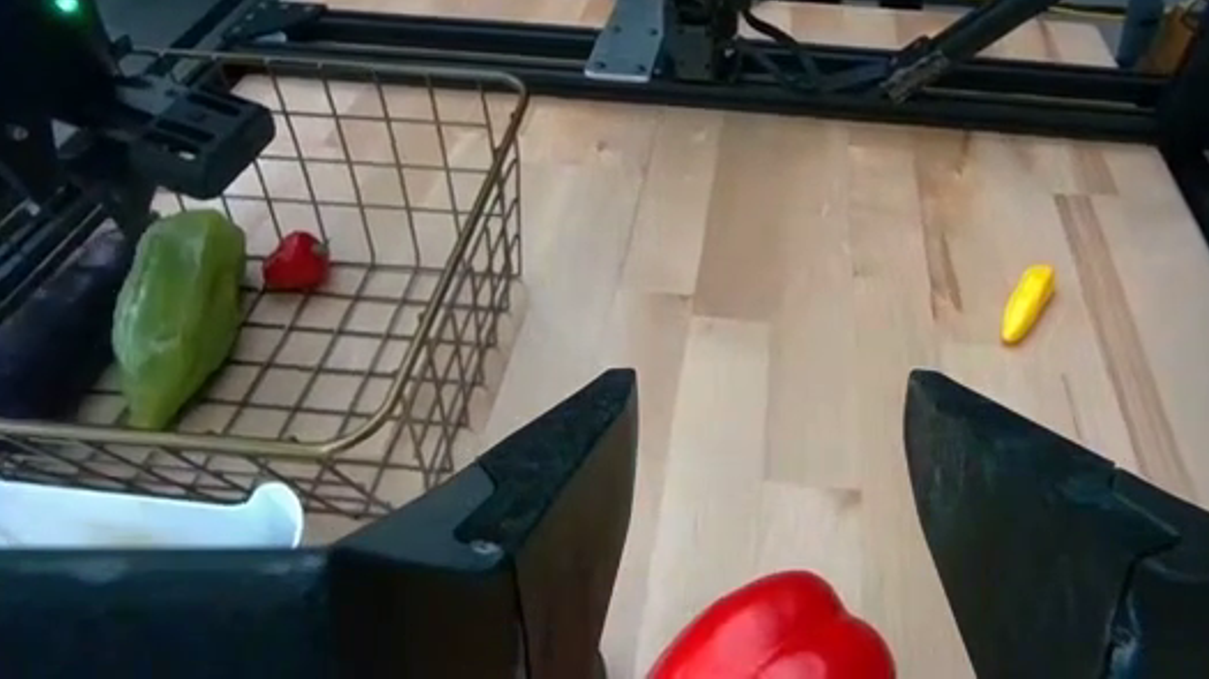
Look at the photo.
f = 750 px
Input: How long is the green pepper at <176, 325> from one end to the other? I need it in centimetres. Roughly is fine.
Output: About 11 cm
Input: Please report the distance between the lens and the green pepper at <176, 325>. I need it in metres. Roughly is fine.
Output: About 0.37 m
